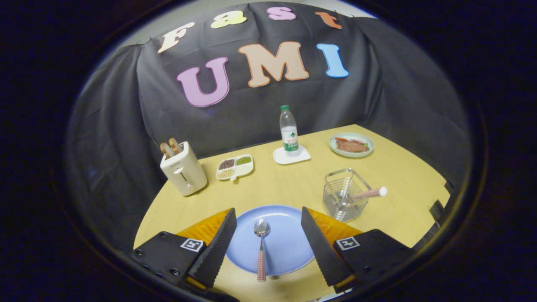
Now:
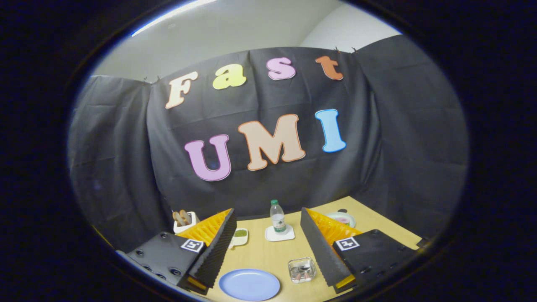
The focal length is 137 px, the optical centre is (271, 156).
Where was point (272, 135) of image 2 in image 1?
[274, 55]
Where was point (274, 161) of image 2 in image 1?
[277, 78]
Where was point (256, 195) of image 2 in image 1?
[257, 117]
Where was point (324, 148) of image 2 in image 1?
[328, 73]
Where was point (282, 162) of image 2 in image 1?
[285, 80]
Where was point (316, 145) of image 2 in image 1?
[319, 70]
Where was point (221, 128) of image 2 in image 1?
[219, 54]
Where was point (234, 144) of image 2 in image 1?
[233, 64]
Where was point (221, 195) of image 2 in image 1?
[217, 121]
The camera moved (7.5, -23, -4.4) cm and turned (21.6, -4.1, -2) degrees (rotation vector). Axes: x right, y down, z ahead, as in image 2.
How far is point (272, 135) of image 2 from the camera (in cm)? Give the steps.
Match in image 1: (274, 55)
Lens distortion: too large to triangulate
Estimated depth ≈ 77.9 cm
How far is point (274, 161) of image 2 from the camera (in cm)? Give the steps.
Match in image 1: (277, 78)
Lens distortion: too large to triangulate
Estimated depth ≈ 78.6 cm
